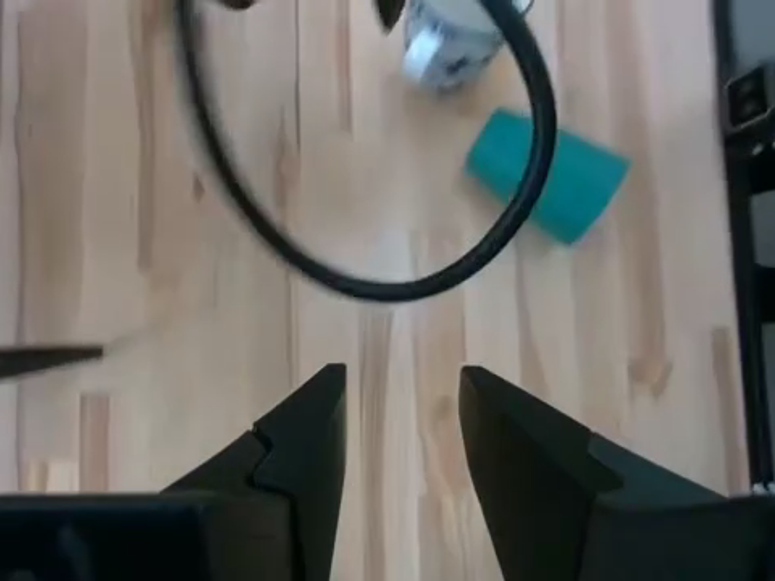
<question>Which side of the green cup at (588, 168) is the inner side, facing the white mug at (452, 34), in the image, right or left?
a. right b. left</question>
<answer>b</answer>
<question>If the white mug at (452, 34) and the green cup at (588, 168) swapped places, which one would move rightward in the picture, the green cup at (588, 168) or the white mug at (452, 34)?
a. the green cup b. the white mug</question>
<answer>b</answer>
